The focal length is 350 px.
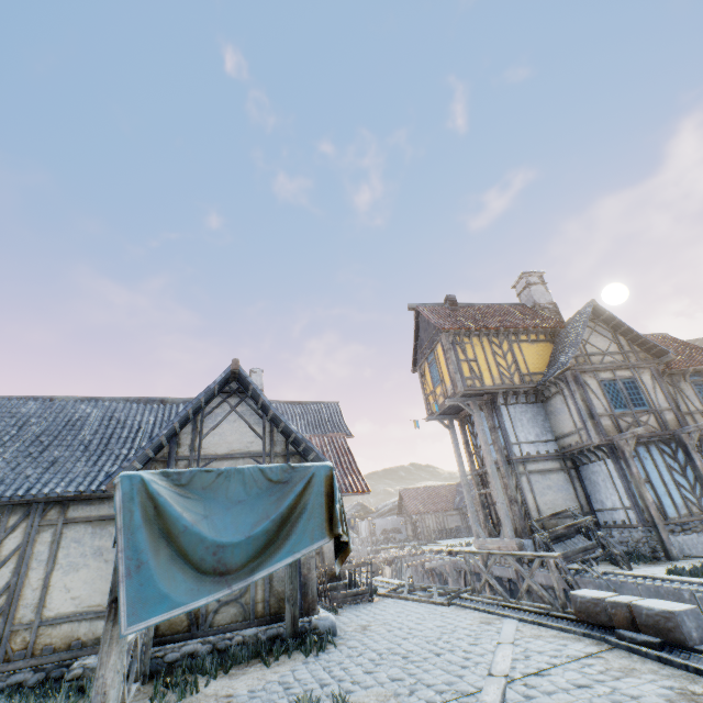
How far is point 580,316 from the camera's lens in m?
16.0

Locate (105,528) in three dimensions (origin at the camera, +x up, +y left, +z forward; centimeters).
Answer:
(-394, 545, 780)

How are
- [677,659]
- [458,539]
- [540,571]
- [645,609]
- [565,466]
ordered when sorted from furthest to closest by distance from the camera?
[458,539] > [565,466] > [540,571] > [645,609] > [677,659]

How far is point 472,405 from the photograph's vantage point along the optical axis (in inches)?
635

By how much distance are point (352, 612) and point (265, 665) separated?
4129 millimetres

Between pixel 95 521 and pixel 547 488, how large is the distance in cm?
1562

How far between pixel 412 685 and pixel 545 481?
40.5 feet

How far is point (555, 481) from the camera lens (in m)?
14.9

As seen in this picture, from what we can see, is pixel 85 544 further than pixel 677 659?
Yes

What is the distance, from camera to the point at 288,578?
760 cm

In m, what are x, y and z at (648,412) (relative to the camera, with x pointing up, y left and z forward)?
(-2.45, -11.94, 14.12)

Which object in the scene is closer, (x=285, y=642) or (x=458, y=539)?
(x=285, y=642)

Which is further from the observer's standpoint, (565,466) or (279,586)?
(565,466)

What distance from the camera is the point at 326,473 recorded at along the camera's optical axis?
19.2 ft

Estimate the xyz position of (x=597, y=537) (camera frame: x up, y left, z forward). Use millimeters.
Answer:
(-5818, -7672, 10984)

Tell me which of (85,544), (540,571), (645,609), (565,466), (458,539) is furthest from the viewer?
(458,539)

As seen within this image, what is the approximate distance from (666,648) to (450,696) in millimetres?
3216

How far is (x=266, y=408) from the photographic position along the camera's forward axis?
952cm

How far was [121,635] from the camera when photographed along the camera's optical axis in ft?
13.7

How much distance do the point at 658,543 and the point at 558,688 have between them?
1131 cm

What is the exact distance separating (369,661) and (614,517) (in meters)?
12.5

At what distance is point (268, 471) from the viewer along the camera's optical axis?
5.80m

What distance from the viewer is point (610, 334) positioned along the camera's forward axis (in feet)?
51.9
